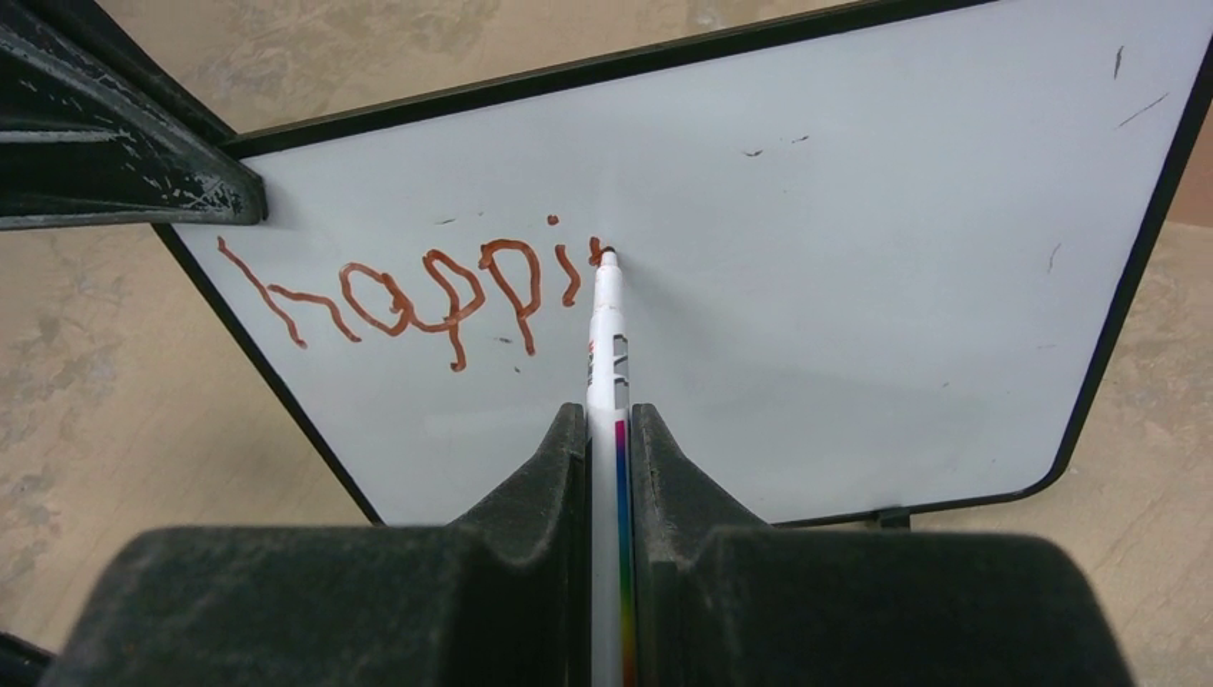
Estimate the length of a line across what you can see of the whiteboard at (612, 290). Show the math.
True size: about 29.7 cm
Endpoints: (238, 334), (1141, 228)
Apparent size = sqrt((1141 - 238)^2 + (334 - 228)^2) = 909 px
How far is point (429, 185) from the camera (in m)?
0.18
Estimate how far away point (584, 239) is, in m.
0.19
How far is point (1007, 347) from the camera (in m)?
0.22
